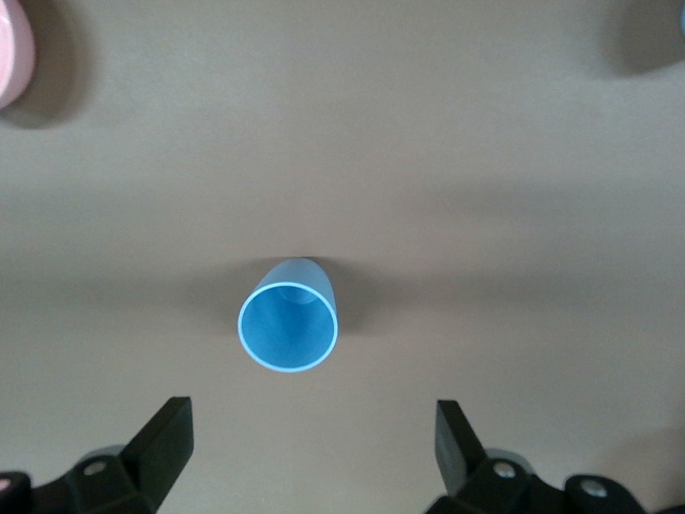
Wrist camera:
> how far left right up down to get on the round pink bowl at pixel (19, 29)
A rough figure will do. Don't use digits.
Twenty-four centimetres left and twenty-two centimetres up
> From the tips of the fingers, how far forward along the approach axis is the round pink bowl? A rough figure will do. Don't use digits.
Nineteen centimetres
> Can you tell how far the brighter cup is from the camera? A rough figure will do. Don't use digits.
Forty-one centimetres
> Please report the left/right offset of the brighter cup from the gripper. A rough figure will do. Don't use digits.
Four centimetres left
